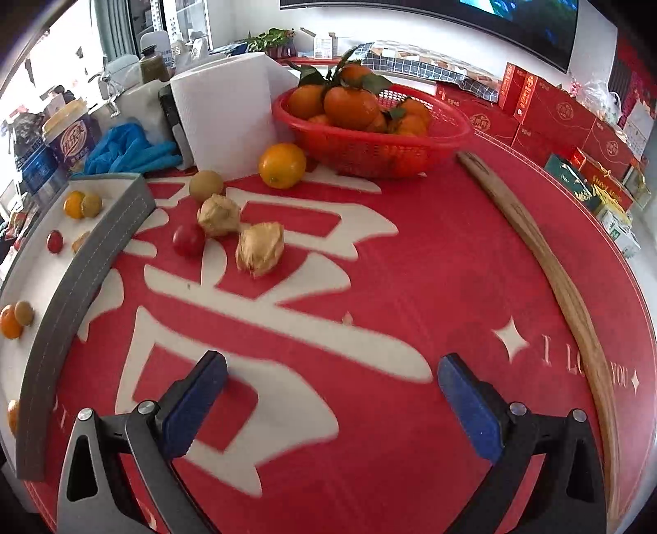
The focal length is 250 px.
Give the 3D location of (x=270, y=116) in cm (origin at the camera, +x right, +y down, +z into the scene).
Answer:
(-4.6, -12.6, 16.0)

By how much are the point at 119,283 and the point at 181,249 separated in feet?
0.21

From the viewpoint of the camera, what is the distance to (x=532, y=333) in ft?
0.39

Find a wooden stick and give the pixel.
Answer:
(550, 271)

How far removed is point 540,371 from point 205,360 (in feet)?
0.59

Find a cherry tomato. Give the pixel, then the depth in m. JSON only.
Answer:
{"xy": [188, 240], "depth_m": 0.135}

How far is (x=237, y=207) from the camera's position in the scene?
0.15 meters

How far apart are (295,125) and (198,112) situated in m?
0.07

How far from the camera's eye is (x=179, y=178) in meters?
0.20

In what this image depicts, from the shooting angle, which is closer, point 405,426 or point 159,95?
point 405,426

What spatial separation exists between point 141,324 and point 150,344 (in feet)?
0.06

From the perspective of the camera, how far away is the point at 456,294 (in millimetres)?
132

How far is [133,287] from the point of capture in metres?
0.13

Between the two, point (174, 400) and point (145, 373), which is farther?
point (145, 373)

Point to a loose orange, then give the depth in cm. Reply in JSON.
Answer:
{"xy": [282, 165], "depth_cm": 15.7}

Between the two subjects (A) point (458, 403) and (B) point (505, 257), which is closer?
(A) point (458, 403)

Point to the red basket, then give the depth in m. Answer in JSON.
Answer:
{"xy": [370, 144], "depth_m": 0.141}

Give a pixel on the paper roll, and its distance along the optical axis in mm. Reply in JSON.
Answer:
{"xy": [224, 111], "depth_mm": 138}

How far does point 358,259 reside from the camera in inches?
5.69

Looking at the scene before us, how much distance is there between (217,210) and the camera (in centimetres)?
13.7

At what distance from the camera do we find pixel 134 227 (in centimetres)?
15.7

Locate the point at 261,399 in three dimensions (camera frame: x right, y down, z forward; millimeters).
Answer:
(-32, 54, 103)

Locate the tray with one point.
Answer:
[82, 263]
